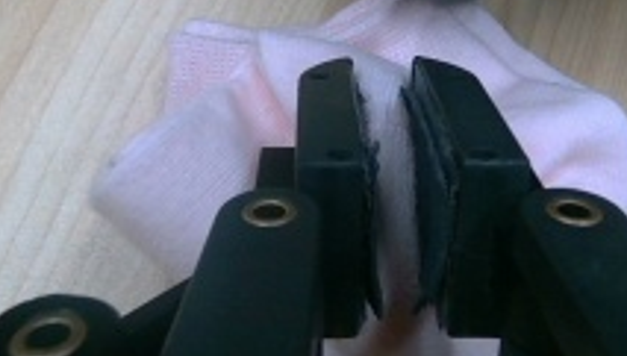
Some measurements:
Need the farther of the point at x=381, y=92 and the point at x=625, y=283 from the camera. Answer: the point at x=381, y=92
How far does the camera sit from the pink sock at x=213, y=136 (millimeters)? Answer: around 103 millimetres
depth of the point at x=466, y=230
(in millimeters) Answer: around 78 millimetres
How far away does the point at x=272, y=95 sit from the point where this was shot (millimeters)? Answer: around 109 millimetres
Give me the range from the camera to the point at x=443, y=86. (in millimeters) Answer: around 92 millimetres
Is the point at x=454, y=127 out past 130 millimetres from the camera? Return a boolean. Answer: false
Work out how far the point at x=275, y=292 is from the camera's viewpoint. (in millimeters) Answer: around 62 millimetres
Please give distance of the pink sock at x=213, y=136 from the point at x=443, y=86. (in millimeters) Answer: around 37 millimetres
